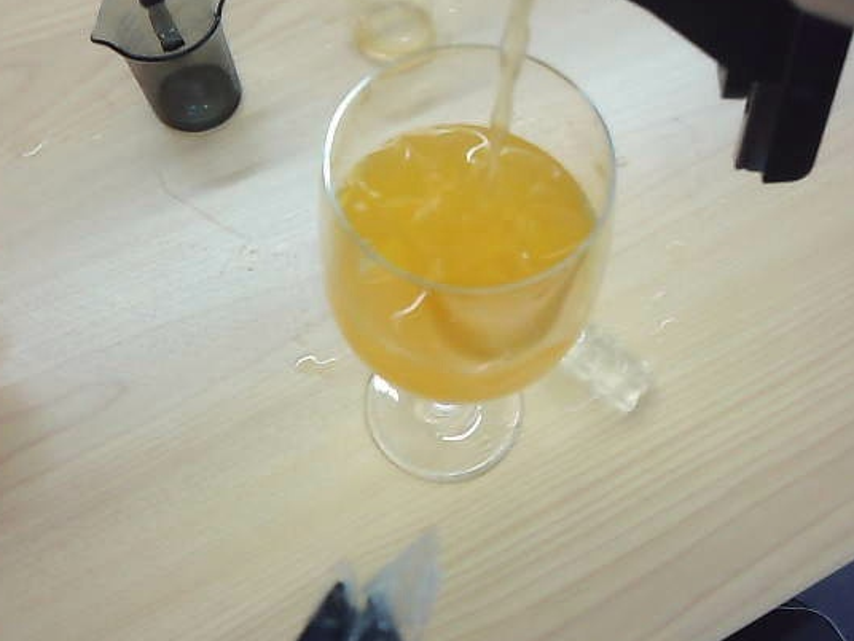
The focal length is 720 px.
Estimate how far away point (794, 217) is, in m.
0.379
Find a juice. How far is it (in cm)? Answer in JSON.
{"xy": [423, 294], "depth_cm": 16.2}
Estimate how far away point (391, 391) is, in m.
0.344
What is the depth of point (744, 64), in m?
0.151
